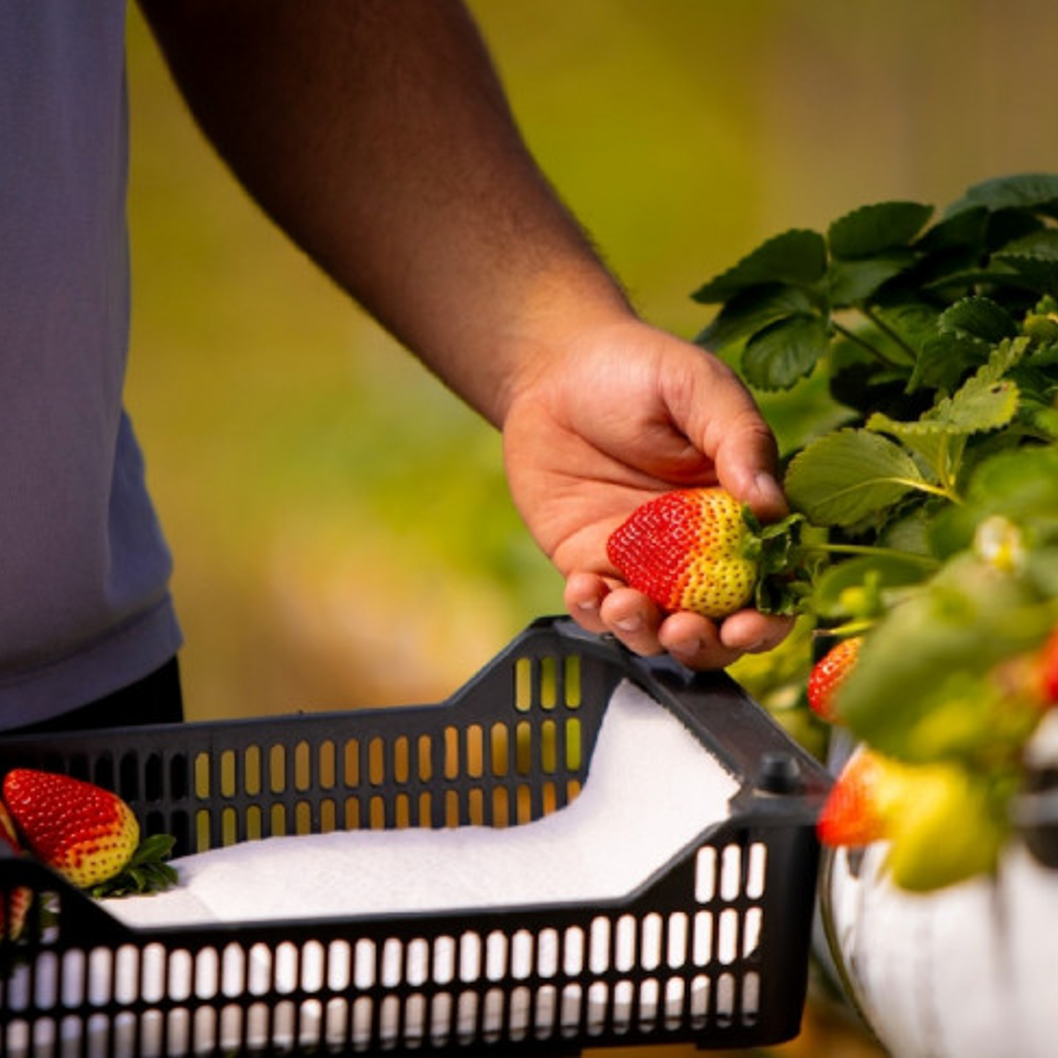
Prompt: The red strawberry located at <700, 552> — how wide is it in reality? In cm, please. Roughly is fine.
Response: About 4 centimetres, judging by the image.

Prompt: Give the true size of the red strawberry located at <700, 552> along its longest axis. In cm, please. Roughly is fine.
Response: 6 centimetres end to end.

